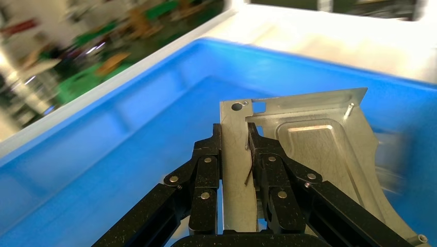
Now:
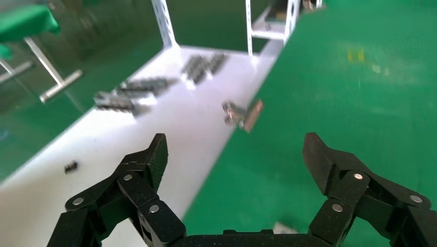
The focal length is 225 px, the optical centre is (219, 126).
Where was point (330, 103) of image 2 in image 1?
out of view
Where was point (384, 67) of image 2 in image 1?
out of view
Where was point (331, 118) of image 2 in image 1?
out of view
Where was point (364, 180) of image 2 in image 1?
on the gripper
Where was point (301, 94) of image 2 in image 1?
out of view
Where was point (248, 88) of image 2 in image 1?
hidden
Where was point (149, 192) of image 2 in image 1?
on the gripper
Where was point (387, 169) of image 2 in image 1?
out of view
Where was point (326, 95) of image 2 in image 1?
out of view
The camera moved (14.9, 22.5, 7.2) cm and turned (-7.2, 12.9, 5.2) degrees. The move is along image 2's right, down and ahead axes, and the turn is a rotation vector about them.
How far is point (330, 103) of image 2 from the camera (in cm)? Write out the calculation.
Same point in image 1: out of view, so can't triangulate
Depth by eye: about 37.0 cm
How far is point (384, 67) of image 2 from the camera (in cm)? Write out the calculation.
Same point in image 1: out of view, so can't triangulate
Depth by eye: about 41.5 cm
